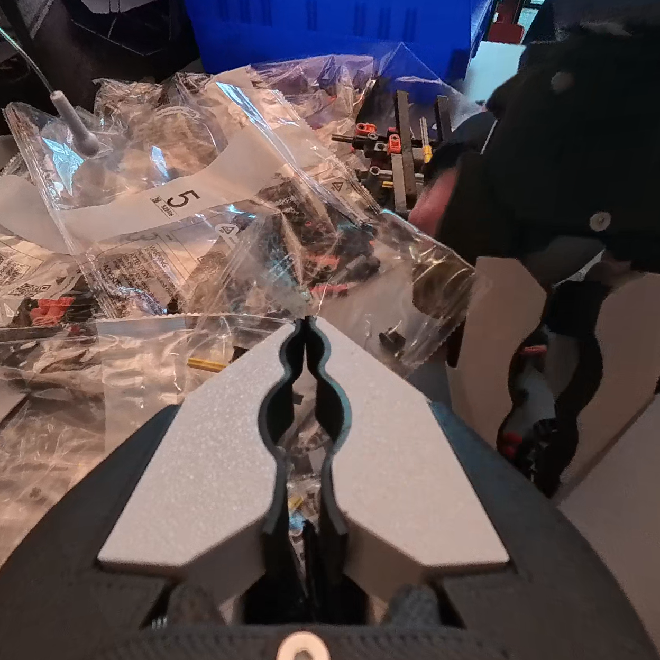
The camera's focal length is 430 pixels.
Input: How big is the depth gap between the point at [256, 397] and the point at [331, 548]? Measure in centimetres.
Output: 2.2
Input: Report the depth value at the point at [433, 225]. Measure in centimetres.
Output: 19.0
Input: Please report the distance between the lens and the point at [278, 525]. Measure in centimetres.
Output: 6.9
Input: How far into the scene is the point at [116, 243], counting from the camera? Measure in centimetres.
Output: 24.2
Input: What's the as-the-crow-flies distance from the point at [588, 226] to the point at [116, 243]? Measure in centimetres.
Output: 22.7
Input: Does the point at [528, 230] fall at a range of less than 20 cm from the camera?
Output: Yes.
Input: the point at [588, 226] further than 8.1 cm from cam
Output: Yes.
